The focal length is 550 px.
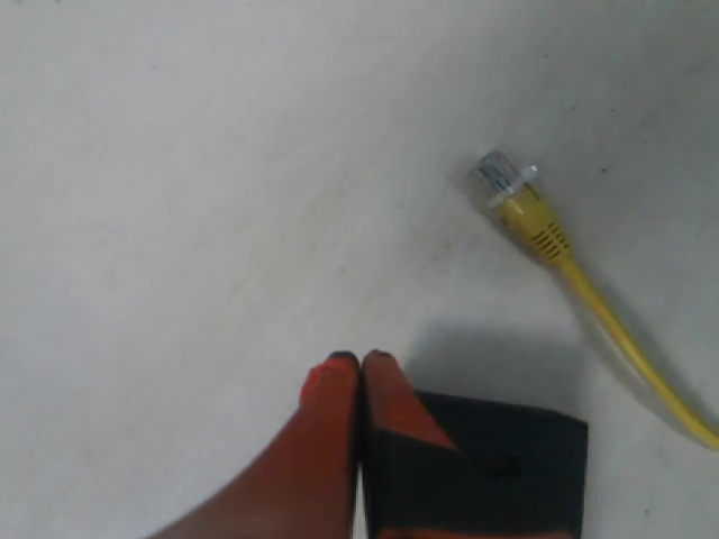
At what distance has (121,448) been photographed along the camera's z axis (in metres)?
0.16

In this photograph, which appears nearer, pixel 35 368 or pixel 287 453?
pixel 287 453

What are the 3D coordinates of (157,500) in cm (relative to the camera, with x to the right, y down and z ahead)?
(-5.7, 7.3, 15.9)

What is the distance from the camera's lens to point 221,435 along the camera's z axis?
6.44 inches

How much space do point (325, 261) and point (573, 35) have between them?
0.384 feet

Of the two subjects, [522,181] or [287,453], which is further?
[522,181]

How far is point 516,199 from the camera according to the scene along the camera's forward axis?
0.17 metres

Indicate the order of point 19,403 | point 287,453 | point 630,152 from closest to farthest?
point 287,453, point 19,403, point 630,152

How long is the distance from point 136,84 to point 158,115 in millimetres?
13

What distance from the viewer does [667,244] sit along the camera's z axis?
0.18 m

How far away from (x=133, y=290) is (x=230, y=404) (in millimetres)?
46

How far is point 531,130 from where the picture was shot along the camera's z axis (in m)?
0.19

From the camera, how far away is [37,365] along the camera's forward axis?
164 millimetres

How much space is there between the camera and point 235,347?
16.8 centimetres

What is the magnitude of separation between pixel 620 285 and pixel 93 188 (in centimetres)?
17.0

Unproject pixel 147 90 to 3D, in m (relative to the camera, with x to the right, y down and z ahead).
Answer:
(-0.069, -0.050, 0.181)

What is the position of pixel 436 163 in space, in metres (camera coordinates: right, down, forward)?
(0.026, -0.027, 0.183)

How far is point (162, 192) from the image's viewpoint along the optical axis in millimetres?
175

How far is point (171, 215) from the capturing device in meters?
0.17

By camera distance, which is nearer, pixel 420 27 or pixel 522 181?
pixel 522 181

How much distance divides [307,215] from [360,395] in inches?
3.45

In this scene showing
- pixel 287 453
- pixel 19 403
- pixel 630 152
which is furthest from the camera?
pixel 630 152

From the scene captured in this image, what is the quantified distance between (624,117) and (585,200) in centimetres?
3.3
